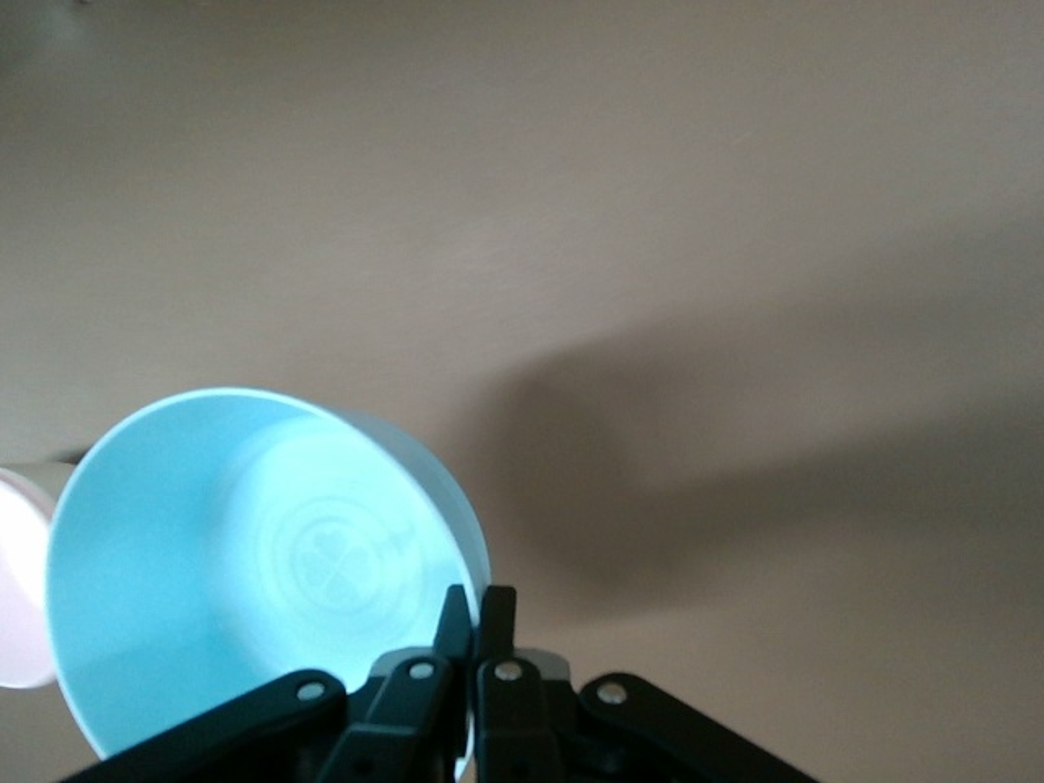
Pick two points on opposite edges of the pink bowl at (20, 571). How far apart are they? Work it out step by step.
True span ~ 11.2 cm
Opposite edges: (36, 464), (36, 685)
Span in the image = 685 - 464 = 221 px
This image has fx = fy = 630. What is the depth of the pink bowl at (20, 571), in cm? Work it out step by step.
Distance from the camera = focal length * true span / span in the image = 630 * 11.2 / 221 = 31.9 cm
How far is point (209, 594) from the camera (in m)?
0.195
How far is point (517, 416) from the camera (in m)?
0.284
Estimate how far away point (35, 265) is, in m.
0.344
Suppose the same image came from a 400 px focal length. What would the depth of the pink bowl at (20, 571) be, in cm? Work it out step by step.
Distance from the camera = focal length * true span / span in the image = 400 * 11.2 / 221 = 20.3 cm
